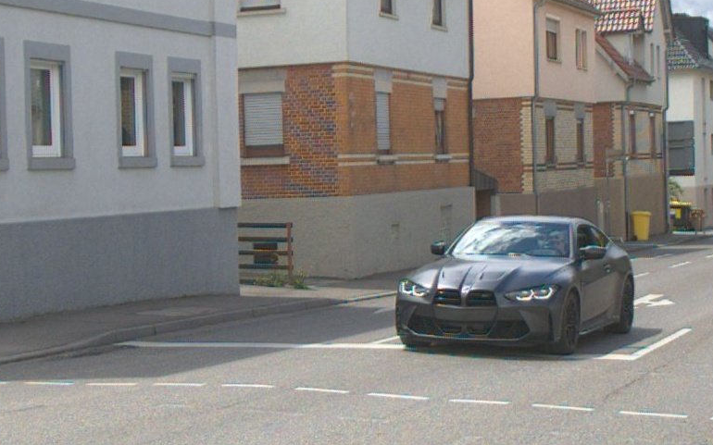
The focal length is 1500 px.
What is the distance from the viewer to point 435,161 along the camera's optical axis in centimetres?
3638

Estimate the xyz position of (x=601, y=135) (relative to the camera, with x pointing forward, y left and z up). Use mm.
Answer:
(57994, -9349, 3166)

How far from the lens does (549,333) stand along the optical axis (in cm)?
1572

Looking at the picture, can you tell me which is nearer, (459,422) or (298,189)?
(459,422)

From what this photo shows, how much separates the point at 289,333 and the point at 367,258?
508 inches

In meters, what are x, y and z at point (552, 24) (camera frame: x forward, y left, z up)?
(47.86, -6.18, 5.98)

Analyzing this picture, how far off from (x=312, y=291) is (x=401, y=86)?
26.3 feet

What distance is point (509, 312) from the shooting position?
15628 mm

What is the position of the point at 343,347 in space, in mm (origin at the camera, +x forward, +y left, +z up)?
(16752, 157, -1329)

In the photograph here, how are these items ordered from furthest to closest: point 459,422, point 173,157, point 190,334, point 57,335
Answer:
point 173,157, point 190,334, point 57,335, point 459,422

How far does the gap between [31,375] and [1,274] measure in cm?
445

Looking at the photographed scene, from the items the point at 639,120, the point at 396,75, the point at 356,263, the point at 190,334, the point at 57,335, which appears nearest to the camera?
the point at 57,335

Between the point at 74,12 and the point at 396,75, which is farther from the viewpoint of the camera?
the point at 396,75

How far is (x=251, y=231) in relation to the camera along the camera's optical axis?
3194cm

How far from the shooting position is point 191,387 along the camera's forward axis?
509 inches

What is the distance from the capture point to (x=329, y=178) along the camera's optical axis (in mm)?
31321

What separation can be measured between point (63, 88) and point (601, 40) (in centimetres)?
3945

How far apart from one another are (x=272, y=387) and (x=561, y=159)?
36549 mm

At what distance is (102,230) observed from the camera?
21526 millimetres

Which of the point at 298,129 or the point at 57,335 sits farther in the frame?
the point at 298,129

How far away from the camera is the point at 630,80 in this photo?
189 ft

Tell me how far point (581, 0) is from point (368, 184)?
899 inches

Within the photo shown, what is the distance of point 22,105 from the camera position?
64.7 ft
